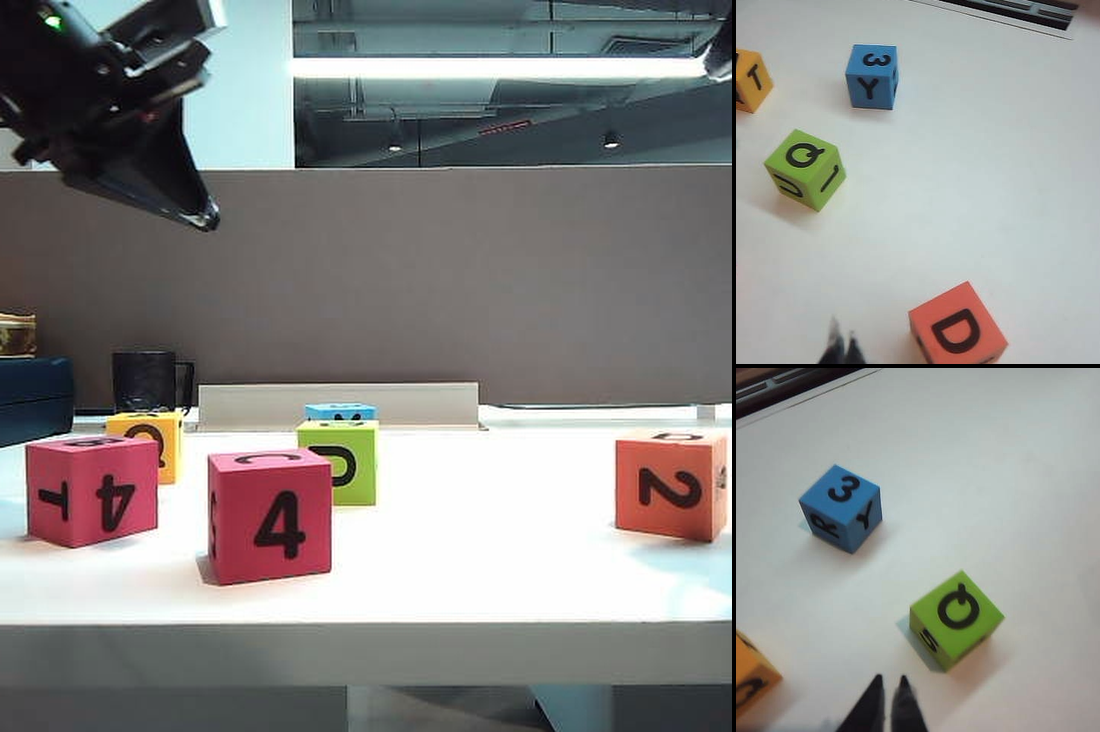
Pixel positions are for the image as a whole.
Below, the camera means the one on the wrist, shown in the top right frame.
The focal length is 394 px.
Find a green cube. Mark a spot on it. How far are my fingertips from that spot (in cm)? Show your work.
Where the fingertips would meet: at (844, 348), depth ≈ 9.6 cm
Green cube: at (806, 169), depth ≈ 36.4 cm
Forward = object depth − fingertip depth = 36.4 − 9.6 = 26.8 cm
Right of the fingertips ≈ -6.1 cm
Down from the fingertips ≈ -6.0 cm
Straight-line distance = √(forward² + right² + down²) = √(26.8² + (-6.1)² + (-6.0)²) = 28.1 cm
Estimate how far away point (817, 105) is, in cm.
48.1
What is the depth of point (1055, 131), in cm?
42.4
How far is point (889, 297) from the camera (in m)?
0.342
